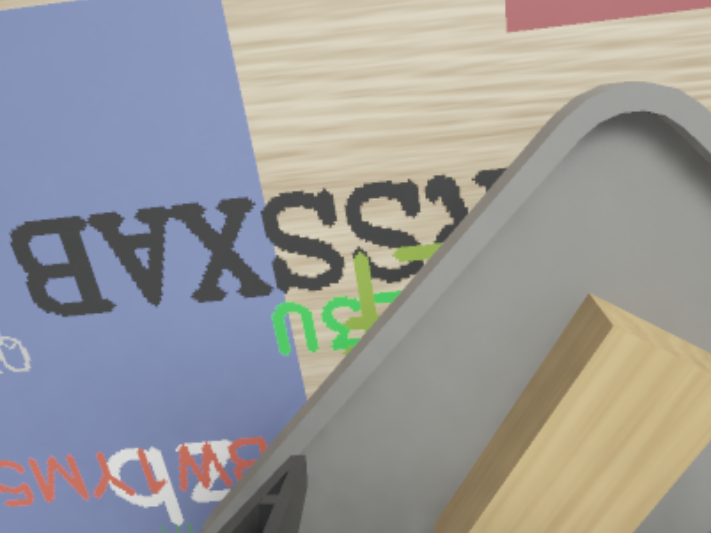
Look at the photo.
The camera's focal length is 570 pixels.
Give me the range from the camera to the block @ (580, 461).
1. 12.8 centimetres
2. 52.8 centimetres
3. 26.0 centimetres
1. 12.8 centimetres
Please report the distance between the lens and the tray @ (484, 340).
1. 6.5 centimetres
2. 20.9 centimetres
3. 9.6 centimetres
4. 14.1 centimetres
4. 14.1 centimetres
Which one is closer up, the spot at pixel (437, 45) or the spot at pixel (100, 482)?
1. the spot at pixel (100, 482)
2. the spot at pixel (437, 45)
2. the spot at pixel (437, 45)
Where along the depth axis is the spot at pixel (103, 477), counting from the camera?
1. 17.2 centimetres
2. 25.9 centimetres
1. 17.2 centimetres
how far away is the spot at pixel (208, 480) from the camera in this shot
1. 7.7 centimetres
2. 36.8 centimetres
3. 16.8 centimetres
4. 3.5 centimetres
3. 16.8 centimetres
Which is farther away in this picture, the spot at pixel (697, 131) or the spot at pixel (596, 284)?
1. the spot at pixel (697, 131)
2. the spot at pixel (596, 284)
2. the spot at pixel (596, 284)
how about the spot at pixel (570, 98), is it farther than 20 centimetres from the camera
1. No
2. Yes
1. No
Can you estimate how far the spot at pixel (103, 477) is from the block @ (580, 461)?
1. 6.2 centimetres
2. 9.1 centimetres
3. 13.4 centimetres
3. 13.4 centimetres
